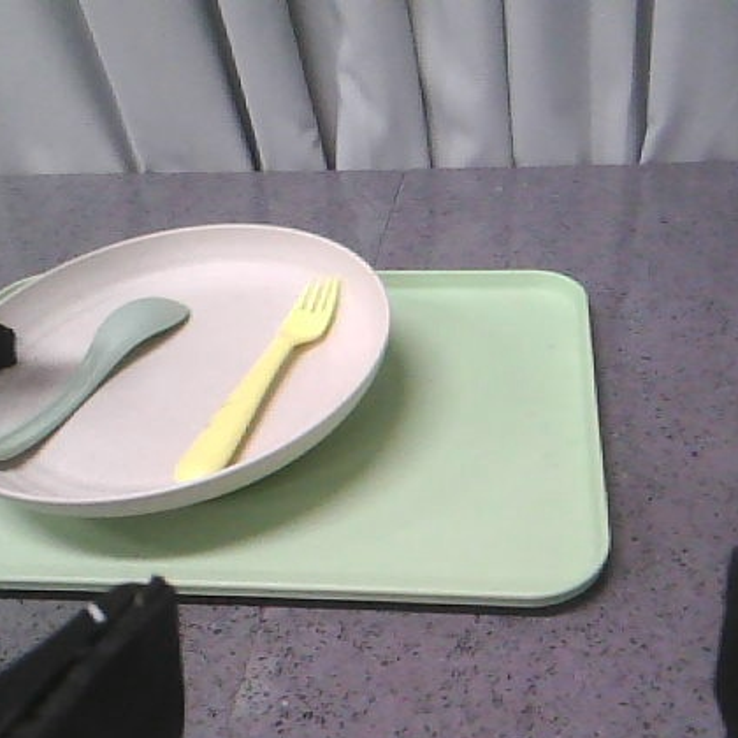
> Which is closer, the fork at pixel [310, 317] or the tray at pixel [457, 487], to the gripper fingertips? Reply in plain English.
Given the fork at pixel [310, 317] and the tray at pixel [457, 487], the closer one to the gripper is the tray.
> If the gripper moves 700 millimeters in the direction it points, is it still short of the plate at pixel [239, 276], or not?
no
> Can you see if the sage-green spoon at pixel [137, 320] is left of the fingertips?
yes
